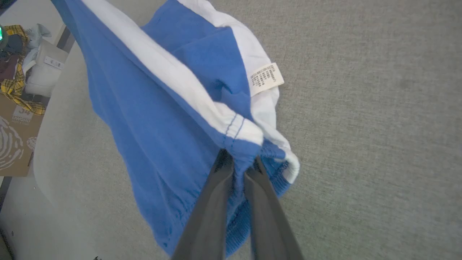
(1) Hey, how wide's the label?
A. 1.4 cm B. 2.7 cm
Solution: B
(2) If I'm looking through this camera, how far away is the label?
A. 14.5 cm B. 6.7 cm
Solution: A
